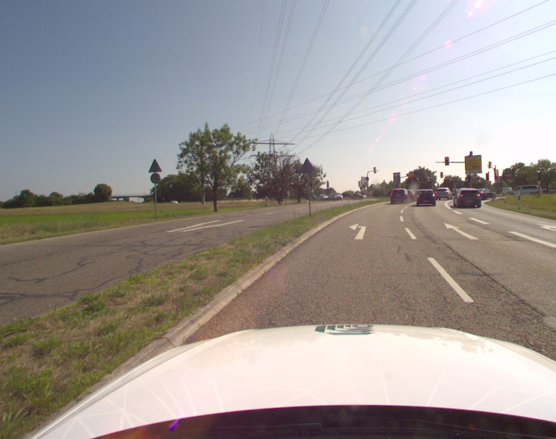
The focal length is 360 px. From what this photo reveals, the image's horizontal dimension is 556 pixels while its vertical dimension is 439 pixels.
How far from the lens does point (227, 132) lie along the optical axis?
30707mm

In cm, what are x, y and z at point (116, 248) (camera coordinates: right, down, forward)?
(-430, 73, 1077)

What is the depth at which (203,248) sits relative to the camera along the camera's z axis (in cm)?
1000

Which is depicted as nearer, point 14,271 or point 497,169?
point 14,271

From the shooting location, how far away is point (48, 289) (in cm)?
648

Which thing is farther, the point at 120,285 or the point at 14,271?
the point at 14,271

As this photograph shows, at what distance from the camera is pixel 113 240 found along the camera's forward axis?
12520 millimetres

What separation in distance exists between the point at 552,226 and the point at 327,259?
403 inches

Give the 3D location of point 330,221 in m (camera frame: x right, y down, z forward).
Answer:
(2.48, 0.07, 16.08)

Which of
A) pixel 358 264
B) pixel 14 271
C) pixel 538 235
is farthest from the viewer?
pixel 538 235

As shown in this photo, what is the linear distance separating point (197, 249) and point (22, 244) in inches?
236

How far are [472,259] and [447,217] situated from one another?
35.7ft

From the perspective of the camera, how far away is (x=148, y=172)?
21022 mm

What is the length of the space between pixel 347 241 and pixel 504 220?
9.25 metres

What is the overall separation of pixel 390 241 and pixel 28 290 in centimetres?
780

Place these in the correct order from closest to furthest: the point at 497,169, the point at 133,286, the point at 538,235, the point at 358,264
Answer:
the point at 133,286 → the point at 358,264 → the point at 538,235 → the point at 497,169

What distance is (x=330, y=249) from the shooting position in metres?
8.74

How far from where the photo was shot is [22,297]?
605cm

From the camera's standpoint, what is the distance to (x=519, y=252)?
7418 millimetres

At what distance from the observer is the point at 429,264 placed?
6678mm

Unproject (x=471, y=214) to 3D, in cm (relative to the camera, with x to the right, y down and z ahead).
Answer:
(1096, -25, 1862)

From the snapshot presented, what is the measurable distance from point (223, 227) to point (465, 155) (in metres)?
46.8

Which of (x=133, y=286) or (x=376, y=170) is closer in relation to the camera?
(x=133, y=286)
